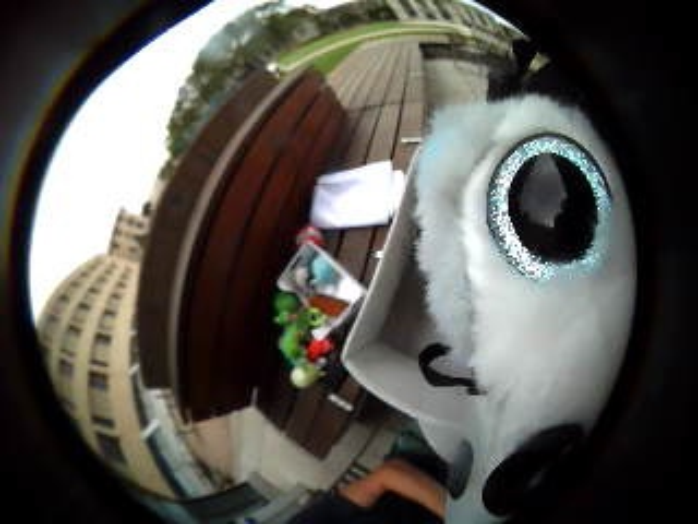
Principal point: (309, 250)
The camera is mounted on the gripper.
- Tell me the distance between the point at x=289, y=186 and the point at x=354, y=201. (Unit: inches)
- 15.6in
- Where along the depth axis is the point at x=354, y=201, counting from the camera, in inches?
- 31.9in
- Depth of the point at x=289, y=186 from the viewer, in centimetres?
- 95.4cm
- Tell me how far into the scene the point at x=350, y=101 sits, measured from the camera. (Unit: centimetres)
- 111.4cm
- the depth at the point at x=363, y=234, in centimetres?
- 76.8cm
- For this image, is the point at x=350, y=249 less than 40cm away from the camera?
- no
